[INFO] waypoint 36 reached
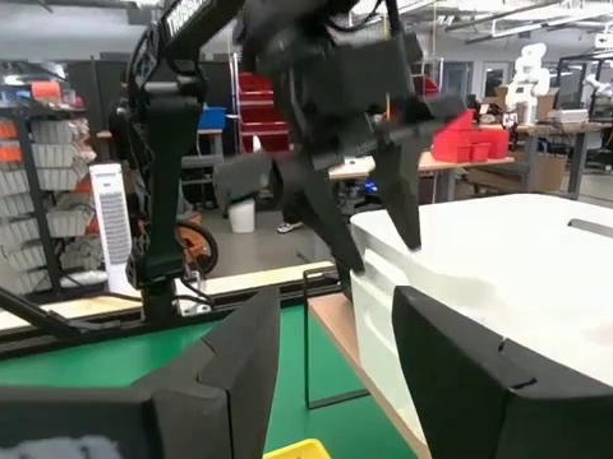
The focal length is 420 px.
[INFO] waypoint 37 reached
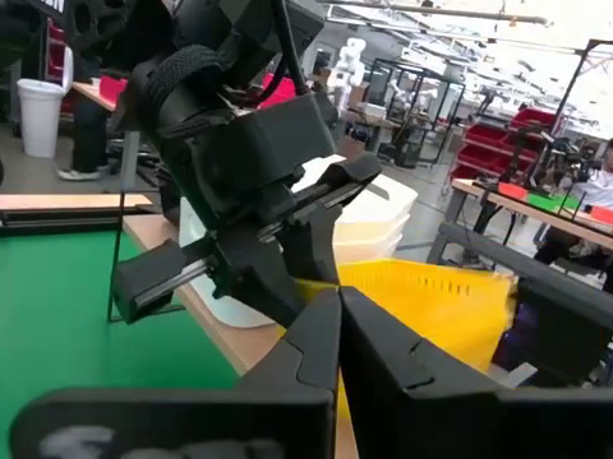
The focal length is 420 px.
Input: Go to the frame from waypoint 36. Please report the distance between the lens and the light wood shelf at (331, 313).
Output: Approx. 1.4 feet
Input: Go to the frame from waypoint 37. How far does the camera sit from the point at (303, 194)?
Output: Approx. 0.8 feet
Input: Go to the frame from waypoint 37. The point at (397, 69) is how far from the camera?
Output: Approx. 15.8 feet
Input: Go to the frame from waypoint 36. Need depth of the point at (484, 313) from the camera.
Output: Approx. 0.8 feet
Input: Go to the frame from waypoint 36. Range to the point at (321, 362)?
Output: Approx. 1.9 feet
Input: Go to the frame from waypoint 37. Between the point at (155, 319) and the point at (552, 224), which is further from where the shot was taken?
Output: The point at (552, 224)
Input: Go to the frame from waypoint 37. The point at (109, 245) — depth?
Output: Approx. 2.2 feet
